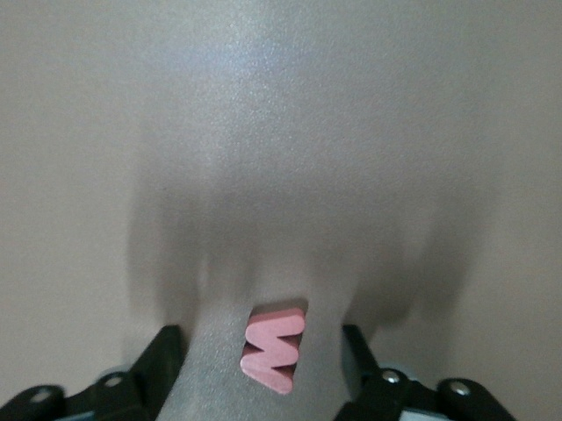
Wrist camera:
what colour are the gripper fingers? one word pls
Black
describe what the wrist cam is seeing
The camera looks at a plain, slightly shiny grey surface with soft shadows across it. A small pink zigzag-shaped piece, like a letter M or W, lies near the bottom centre. Two black gripper fingers with metal screws sit on either side of it.
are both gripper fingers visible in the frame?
Yes, one finger shows at the lower left and the other at the lower right.
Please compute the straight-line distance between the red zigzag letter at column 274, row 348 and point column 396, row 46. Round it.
Roughly 5 in
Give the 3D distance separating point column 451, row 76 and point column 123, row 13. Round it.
Roughly 5 in
